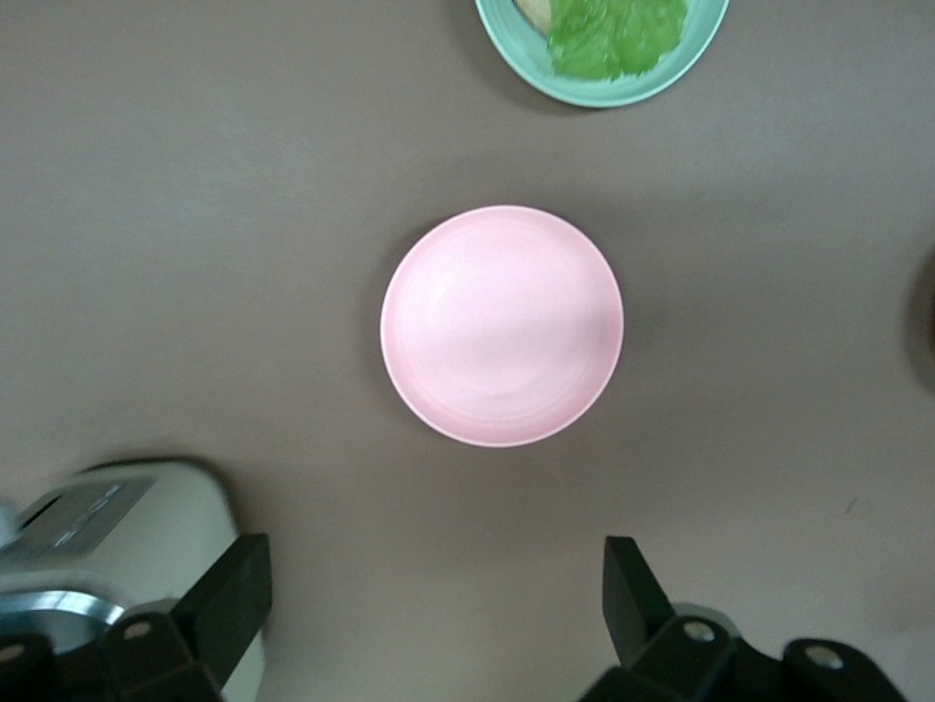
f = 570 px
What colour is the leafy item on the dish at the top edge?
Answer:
Bright green
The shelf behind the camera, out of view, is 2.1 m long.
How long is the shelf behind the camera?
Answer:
2.1 m
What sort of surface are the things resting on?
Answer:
A plain grey, smooth surface
From fingertips to the pale pink plate at (501, 325), what's the distance? Report lengths in meters. Number only.
Answer:
0.335
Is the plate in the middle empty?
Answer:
Yes, it's empty
